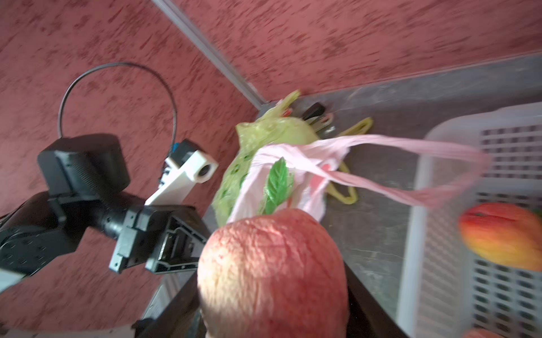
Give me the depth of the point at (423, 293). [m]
About 0.193 metres.
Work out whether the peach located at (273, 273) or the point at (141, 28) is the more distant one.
The point at (141, 28).
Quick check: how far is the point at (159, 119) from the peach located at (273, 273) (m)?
About 0.718 metres.
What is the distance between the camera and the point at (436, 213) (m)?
About 0.224 metres.
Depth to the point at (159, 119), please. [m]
About 0.651 metres.
